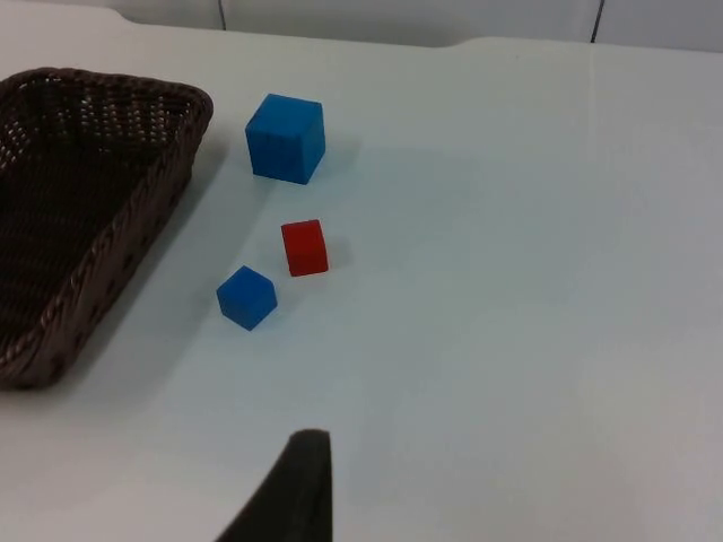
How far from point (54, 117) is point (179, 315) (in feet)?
0.79

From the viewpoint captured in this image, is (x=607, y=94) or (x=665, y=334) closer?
(x=665, y=334)

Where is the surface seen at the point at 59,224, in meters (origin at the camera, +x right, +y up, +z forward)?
(-0.244, 0.054, 0.564)

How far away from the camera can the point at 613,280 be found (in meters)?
0.51

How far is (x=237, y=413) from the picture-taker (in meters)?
0.45

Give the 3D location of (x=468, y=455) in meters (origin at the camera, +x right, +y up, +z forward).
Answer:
(0.066, -0.101, 0.420)

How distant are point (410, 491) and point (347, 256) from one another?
0.20m

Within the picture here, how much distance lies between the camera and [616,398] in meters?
0.44

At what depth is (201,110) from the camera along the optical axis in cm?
55.2

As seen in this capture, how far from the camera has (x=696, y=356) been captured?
46.0 cm

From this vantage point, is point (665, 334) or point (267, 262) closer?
point (665, 334)

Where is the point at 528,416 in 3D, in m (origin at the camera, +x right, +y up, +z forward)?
(0.106, -0.080, 0.436)

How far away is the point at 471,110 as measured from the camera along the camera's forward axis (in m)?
0.65

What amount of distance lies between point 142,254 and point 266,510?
0.47m

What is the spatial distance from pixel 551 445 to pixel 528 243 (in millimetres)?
174

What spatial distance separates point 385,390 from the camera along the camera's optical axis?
454mm

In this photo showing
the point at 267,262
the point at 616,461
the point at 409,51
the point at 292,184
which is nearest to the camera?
the point at 616,461

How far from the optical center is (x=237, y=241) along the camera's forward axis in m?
0.55

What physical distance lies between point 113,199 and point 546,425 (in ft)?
1.28

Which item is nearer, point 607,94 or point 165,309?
point 165,309

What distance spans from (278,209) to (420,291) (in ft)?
0.49

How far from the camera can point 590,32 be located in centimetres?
72.1

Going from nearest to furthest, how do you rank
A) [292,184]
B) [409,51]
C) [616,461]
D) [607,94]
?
[616,461], [292,184], [607,94], [409,51]
